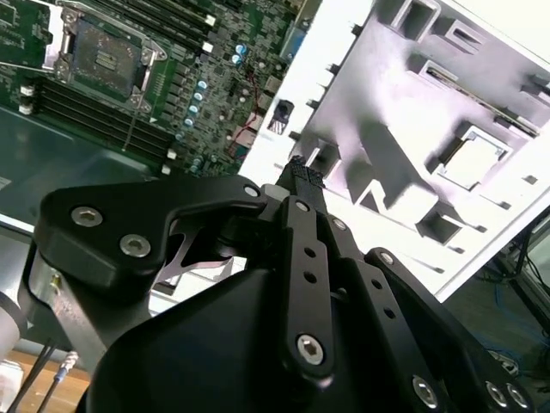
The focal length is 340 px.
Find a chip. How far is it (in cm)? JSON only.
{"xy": [107, 60], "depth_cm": 32.1}
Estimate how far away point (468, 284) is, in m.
1.577
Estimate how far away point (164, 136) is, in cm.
35.9
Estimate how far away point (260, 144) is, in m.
0.202
